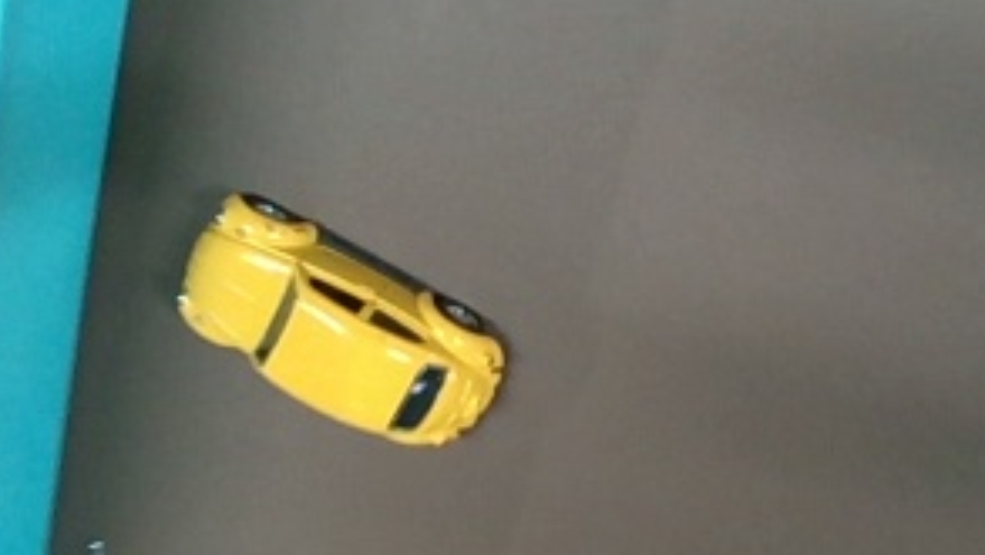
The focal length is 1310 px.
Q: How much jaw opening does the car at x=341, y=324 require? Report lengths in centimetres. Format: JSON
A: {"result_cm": 5.1}
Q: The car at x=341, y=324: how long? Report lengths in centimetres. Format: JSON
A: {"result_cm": 10.6}
